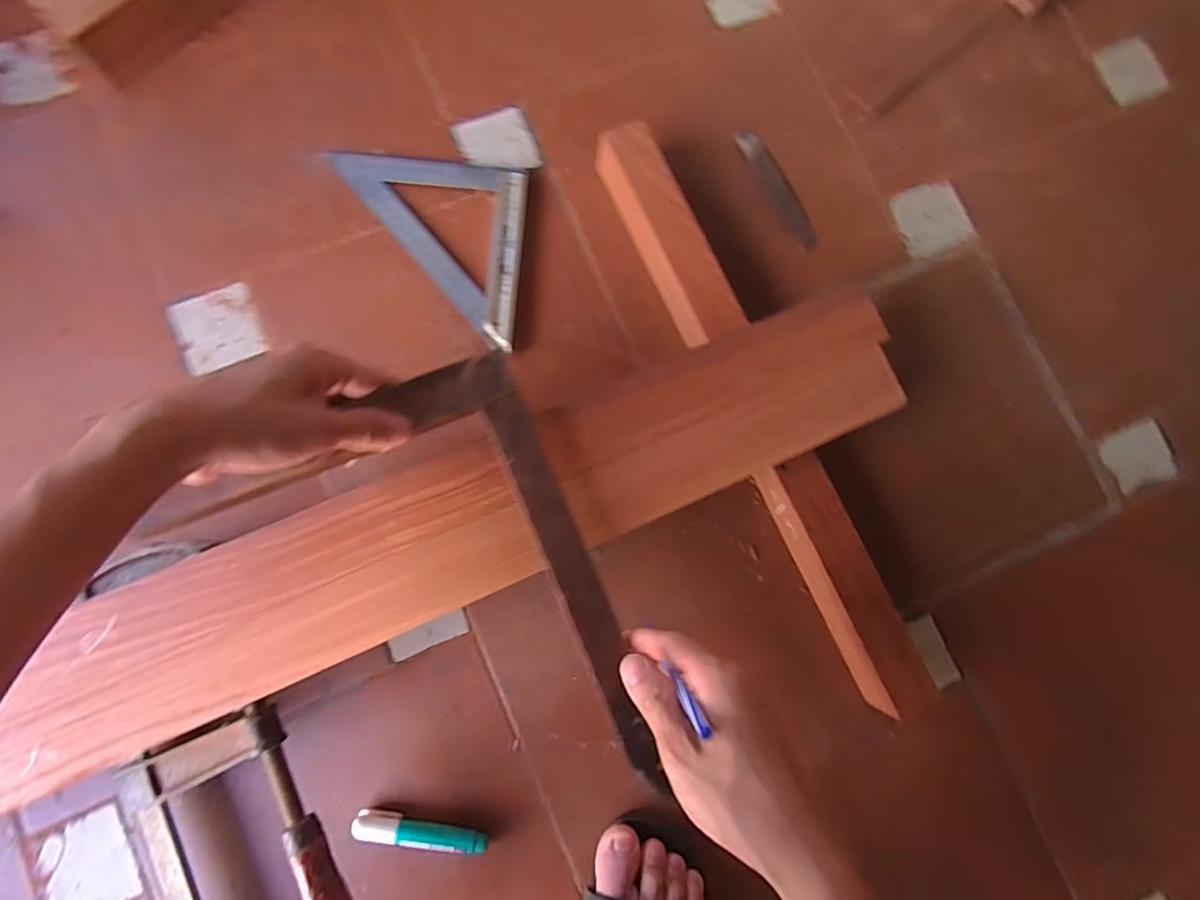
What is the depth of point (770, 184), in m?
0.54
